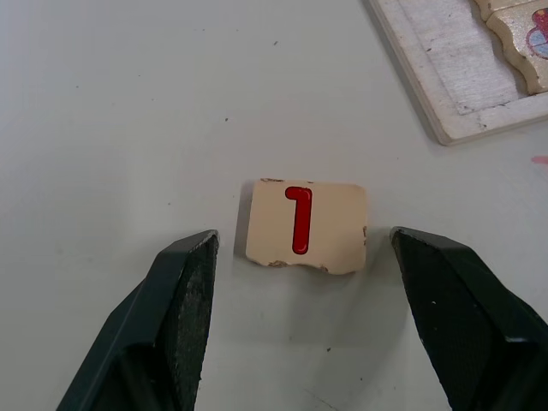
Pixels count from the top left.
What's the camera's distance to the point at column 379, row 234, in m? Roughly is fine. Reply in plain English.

The point at column 379, row 234 is at a depth of 0.11 m.

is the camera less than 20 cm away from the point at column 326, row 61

Yes.

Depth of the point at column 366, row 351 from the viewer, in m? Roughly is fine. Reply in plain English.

The point at column 366, row 351 lies at roughly 0.09 m from the camera.

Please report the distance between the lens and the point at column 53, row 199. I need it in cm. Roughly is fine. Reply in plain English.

The point at column 53, row 199 is at a depth of 11 cm.

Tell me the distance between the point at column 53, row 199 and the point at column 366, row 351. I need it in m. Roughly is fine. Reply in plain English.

As the crow flies, the point at column 53, row 199 to the point at column 366, row 351 is 0.11 m.

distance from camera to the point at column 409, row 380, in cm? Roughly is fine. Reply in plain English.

The camera is separated from the point at column 409, row 380 by 9 cm.

